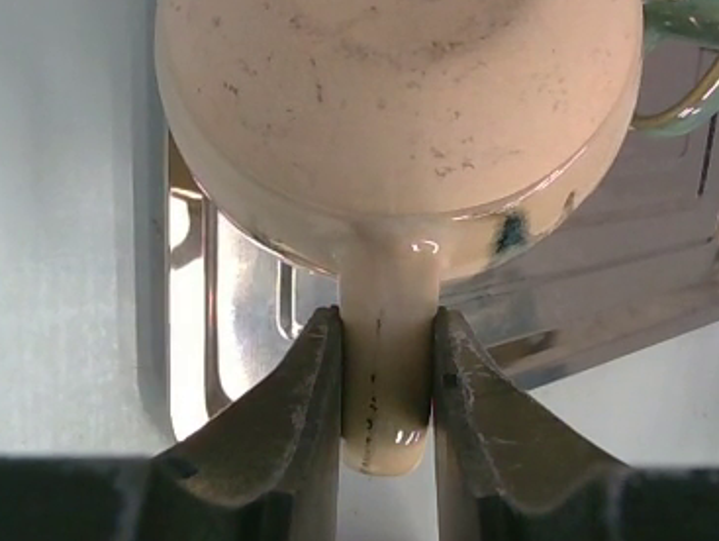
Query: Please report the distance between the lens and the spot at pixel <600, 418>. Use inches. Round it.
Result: Somewhere near 15 in.
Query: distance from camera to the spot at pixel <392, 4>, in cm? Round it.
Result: 12 cm from the camera.
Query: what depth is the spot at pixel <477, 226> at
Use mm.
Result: That's 124 mm.
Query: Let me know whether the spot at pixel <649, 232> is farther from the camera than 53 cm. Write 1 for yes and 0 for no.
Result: 0
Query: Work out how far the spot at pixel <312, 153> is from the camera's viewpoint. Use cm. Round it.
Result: The camera is 12 cm from the spot at pixel <312, 153>.
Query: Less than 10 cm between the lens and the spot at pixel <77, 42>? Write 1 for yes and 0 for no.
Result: 0
